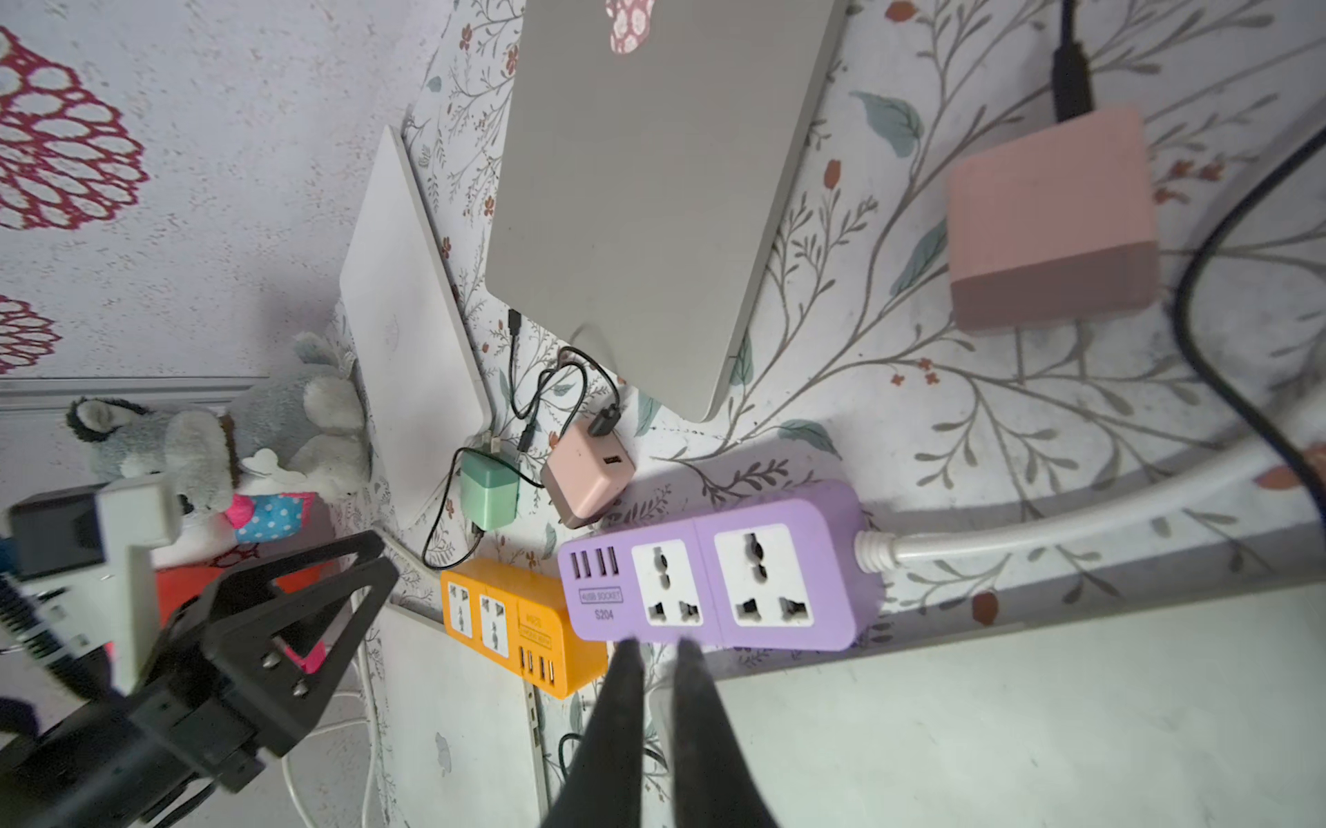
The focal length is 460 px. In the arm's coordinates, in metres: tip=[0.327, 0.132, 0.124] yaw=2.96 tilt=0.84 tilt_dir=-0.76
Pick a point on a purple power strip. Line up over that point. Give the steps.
Purple power strip: at (748, 576)
Spot straight below the gripper: (829, 561)
Offset right in the image ≈ -0.031 m
Offset up in the image ≈ -0.013 m
Image right, in the arm's axes = (cos(yaw), sin(yaw)) = (cos(2.96), sin(2.96)) = (-0.984, 0.181)
Image up, in the arm's axes = (-sin(yaw), cos(yaw)) = (-0.181, -0.984)
Move = offset right * image right + offset up * image up = -0.031 * (-0.984, 0.181) + (-0.013) * (-0.181, -0.984) = (0.033, 0.007) m
New position = tip + move = (0.327, 0.132) + (0.033, 0.007) = (0.360, 0.139) m
Length of the move = sqrt(0.033^2 + 0.007^2) = 0.034 m
Already lined up (within 0.02 m)? 0.034 >= 0.02, so no
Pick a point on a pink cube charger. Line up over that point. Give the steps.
Pink cube charger: at (1052, 208)
Spot straight below the gripper: (829, 561)
Offset right in the image ≈ 0.053 m
Offset up in the image ≈ 0.097 m
Image right, in the arm's axes = (cos(yaw), sin(yaw)) = (cos(2.96), sin(2.96)) = (-0.984, 0.181)
Image up, in the arm's axes = (-sin(yaw), cos(yaw)) = (-0.181, -0.984)
Move = offset right * image right + offset up * image up = 0.053 * (-0.984, 0.181) + 0.097 * (-0.181, -0.984) = (-0.070, -0.086) m
New position = tip + move = (0.327, 0.132) + (-0.070, -0.086) = (0.257, 0.046) m
Length of the move = sqrt((-0.070)^2 + (-0.086)^2) = 0.111 m
Already lined up (within 0.02 m)? 0.111 >= 0.02, so no
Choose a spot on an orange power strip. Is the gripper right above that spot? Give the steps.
Orange power strip: at (504, 602)
Spot straight below the gripper: (829, 561)
Offset right in the image ≈ -0.212 m
Offset up in the image ≈ -0.078 m
Image right, in the arm's axes = (cos(yaw), sin(yaw)) = (cos(2.96), sin(2.96)) = (-0.984, 0.181)
Image up, in the arm's axes = (-sin(yaw), cos(yaw)) = (-0.181, -0.984)
Move = offset right * image right + offset up * image up = -0.212 * (-0.984, 0.181) + (-0.078) * (-0.181, -0.984) = (0.223, 0.038) m
New position = tip + move = (0.327, 0.132) + (0.223, 0.038) = (0.550, 0.170) m
Length of the move = sqrt(0.223^2 + 0.038^2) = 0.226 m
Lined up (within 0.02 m)? 0.226 >= 0.02, so no
